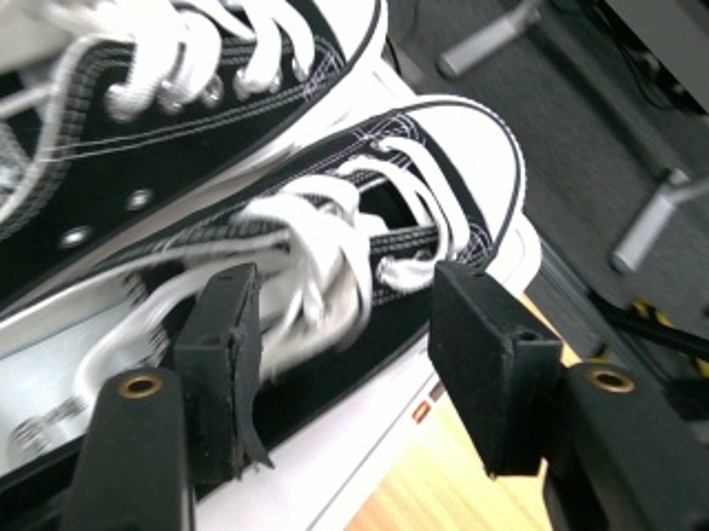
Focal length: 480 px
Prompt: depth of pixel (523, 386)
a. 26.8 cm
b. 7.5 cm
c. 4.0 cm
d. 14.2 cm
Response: b

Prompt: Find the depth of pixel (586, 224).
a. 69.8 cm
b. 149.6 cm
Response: b

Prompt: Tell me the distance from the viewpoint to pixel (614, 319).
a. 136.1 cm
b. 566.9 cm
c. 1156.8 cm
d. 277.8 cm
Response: a

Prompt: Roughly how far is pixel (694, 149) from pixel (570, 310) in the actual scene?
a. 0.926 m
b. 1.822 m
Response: a

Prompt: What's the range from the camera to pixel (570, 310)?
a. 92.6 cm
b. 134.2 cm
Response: b

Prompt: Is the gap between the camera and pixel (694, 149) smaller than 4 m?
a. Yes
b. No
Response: a

